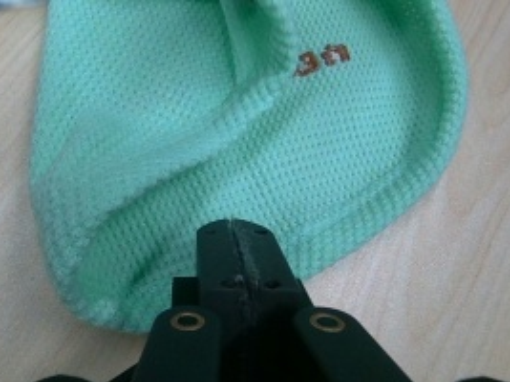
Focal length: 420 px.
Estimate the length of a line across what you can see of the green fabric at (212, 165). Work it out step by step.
True span: about 12.4 cm
Endpoints: (31, 165), (446, 165)
Apparent span = 446 - 31 = 415 px
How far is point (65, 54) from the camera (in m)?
0.110
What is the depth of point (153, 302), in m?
0.091
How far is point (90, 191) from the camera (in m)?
0.094
